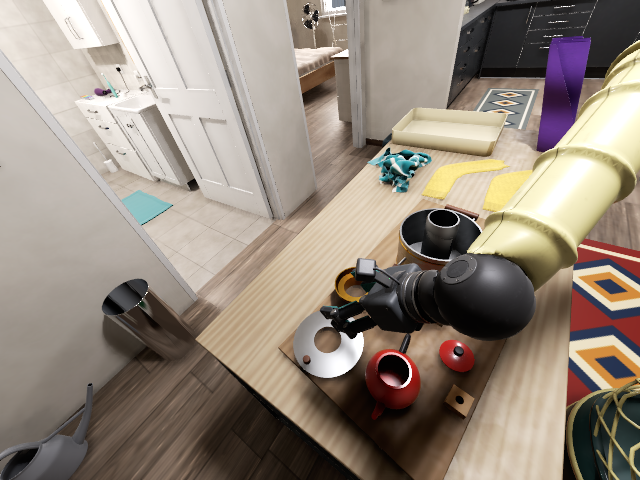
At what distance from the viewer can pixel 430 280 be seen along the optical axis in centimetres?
28.1

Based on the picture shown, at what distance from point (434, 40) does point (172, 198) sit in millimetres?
2785

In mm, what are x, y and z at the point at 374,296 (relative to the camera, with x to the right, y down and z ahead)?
(72, 75, 350)

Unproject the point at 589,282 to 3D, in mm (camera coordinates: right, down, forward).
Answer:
(1480, 233, 1446)

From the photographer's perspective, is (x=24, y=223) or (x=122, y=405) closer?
(x=24, y=223)

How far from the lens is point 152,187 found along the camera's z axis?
9.792 feet

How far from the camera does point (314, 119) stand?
384.2cm

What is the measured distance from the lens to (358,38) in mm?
2300

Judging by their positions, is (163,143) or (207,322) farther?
(163,143)

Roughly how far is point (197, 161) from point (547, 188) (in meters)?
2.505

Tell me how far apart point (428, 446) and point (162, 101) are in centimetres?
248.7

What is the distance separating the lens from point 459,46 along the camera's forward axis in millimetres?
2816

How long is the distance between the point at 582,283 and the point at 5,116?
8.595 feet

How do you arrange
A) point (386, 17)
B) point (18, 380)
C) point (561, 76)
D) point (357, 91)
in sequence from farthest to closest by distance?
point (357, 91) → point (386, 17) → point (18, 380) → point (561, 76)

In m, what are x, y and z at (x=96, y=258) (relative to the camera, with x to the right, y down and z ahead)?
(-1.014, 0.084, 1.194)

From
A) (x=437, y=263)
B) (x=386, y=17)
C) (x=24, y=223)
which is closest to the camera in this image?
(x=437, y=263)

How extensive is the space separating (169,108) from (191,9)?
2.748 ft

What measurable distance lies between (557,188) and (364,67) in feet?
9.125

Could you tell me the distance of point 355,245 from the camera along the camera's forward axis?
838mm

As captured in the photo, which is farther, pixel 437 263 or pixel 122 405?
pixel 122 405

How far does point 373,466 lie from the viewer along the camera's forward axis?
45.3 cm

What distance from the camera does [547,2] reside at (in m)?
3.286

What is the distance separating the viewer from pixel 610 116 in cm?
26.3
